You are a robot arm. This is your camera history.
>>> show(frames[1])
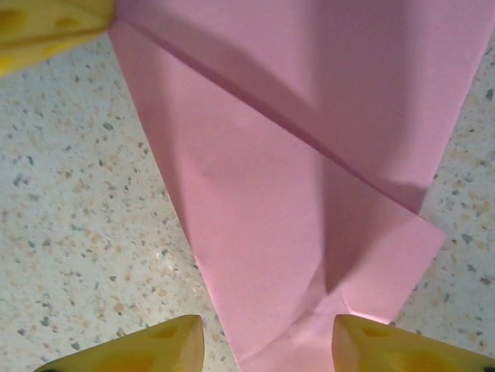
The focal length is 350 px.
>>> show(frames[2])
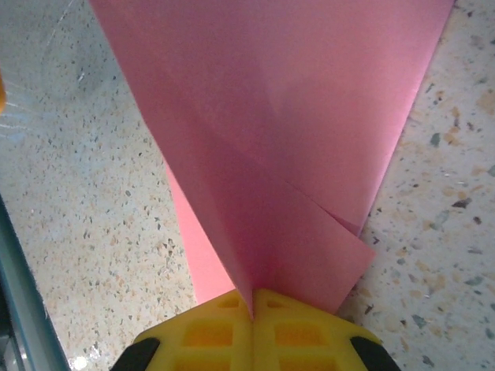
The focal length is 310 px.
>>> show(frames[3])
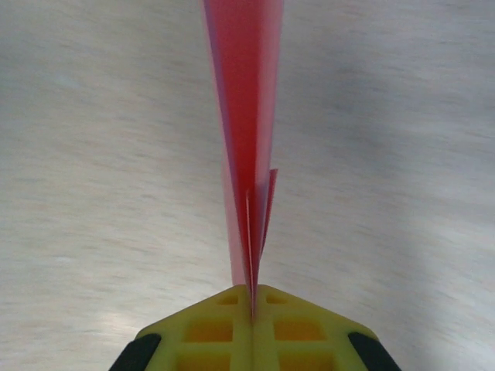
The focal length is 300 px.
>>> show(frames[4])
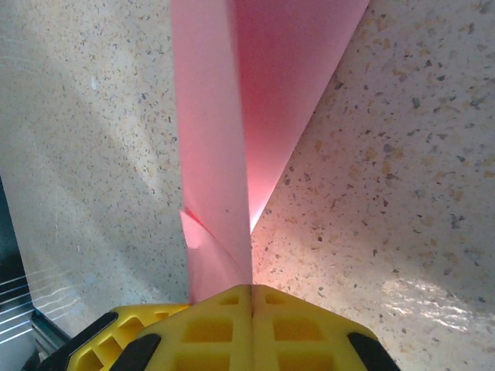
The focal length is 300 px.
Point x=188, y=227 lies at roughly 17.9 cm from the camera.
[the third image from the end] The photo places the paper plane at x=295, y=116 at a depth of 8.8 cm.
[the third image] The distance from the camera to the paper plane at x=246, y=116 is 26.6 cm.
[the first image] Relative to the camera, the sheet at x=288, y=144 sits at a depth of 11.2 cm.
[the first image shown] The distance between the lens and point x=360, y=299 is 10.5 cm.
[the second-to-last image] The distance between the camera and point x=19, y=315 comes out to 26.7 cm.
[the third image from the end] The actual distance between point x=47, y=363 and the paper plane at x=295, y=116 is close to 22.5 cm.
